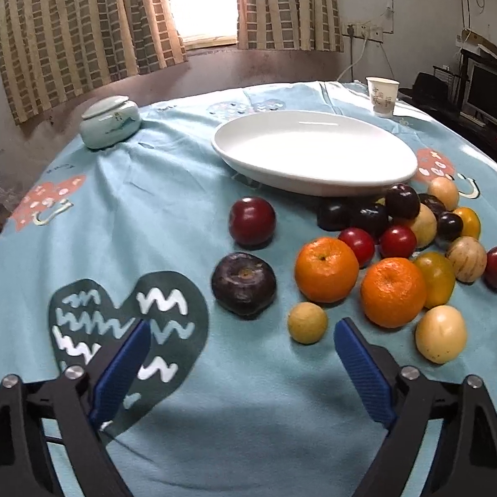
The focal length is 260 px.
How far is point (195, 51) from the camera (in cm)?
83.7
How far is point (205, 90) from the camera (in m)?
0.977
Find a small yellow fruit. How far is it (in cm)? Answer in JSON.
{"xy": [307, 322], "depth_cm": 14.2}
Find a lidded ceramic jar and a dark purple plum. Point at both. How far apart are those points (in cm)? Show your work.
Lidded ceramic jar: at (110, 121), depth ≈ 40.3 cm
Dark purple plum: at (244, 284), depth ≈ 16.5 cm
Gap in the image plane ≈ 37.1 cm
Depth gap = 40.3 - 16.5 = 23.8 cm
Straight-line distance = √(gap in the image plane² + depth gap²) = √(37.1² + 23.8²) = 44.1 cm
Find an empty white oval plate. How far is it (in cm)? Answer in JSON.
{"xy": [312, 148], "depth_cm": 32.2}
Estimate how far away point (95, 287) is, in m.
0.192
